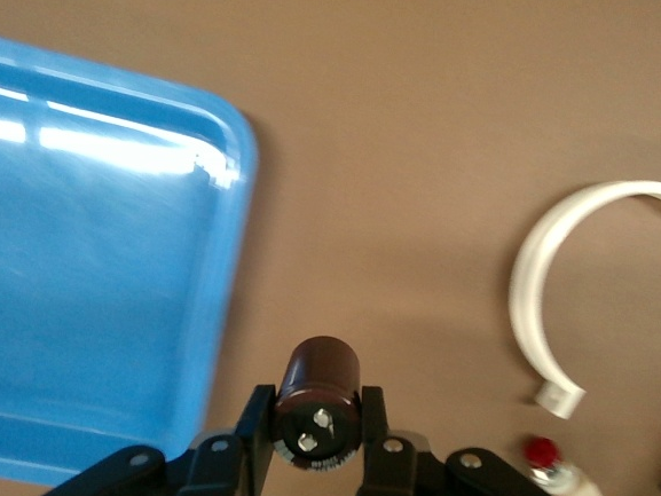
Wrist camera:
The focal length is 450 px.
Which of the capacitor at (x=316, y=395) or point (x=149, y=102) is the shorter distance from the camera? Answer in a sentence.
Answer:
Of the capacitor at (x=316, y=395) and point (x=149, y=102), the lower depth value goes to the capacitor at (x=316, y=395).
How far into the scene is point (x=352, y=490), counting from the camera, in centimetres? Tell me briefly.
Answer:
The camera sees point (x=352, y=490) at a depth of 32.8 cm.
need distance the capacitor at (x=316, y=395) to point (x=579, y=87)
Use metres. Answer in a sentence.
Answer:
In the real scene, the capacitor at (x=316, y=395) and point (x=579, y=87) are separated by 0.293 m, point to point.
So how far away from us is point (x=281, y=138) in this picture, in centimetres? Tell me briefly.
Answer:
In camera coordinates, point (x=281, y=138) has a depth of 30.1 cm.
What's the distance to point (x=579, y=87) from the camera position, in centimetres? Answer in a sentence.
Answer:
From the viewpoint of this photo, point (x=579, y=87) is 30.7 cm away.
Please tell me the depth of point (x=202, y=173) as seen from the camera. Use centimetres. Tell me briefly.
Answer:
In camera coordinates, point (x=202, y=173) has a depth of 29.9 cm.
